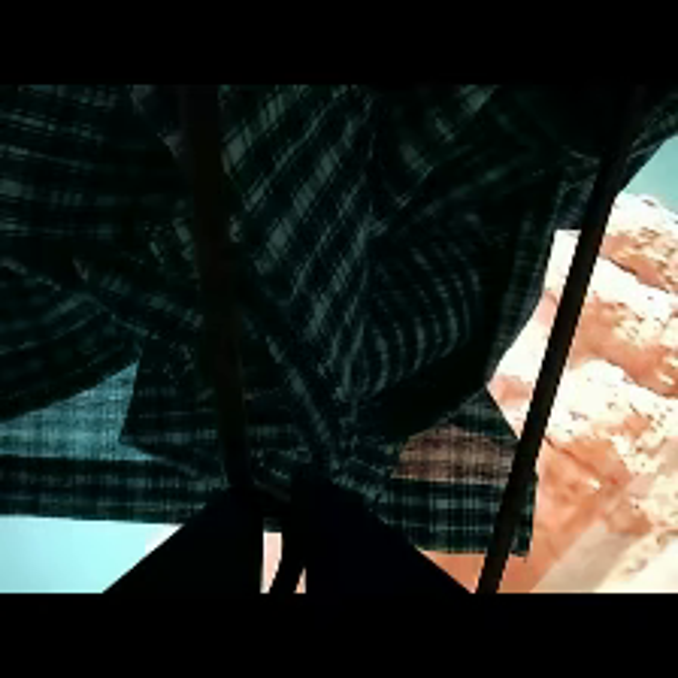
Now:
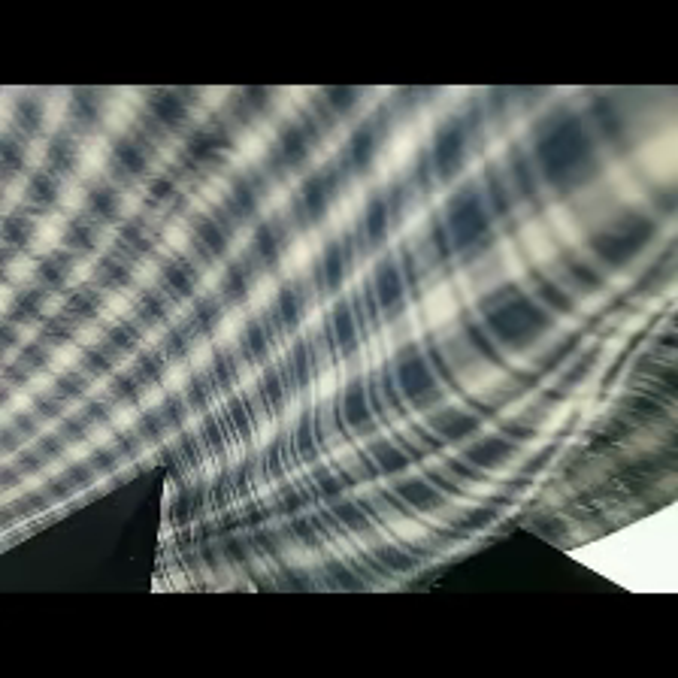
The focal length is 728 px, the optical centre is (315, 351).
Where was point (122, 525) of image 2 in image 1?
on the gripper
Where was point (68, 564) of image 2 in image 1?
on the gripper
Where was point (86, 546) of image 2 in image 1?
on the gripper
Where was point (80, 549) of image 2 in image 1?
on the gripper
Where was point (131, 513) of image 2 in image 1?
on the gripper
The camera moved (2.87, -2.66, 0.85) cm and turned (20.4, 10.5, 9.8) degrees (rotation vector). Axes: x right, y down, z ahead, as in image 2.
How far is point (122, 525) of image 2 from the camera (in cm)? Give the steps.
Same point in image 1: it moves with the camera, so can't triangulate
Depth by eye ≈ 11.7 cm
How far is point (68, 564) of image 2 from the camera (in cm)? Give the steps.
Same point in image 1: it moves with the camera, so can't triangulate
Depth by eye ≈ 10.2 cm
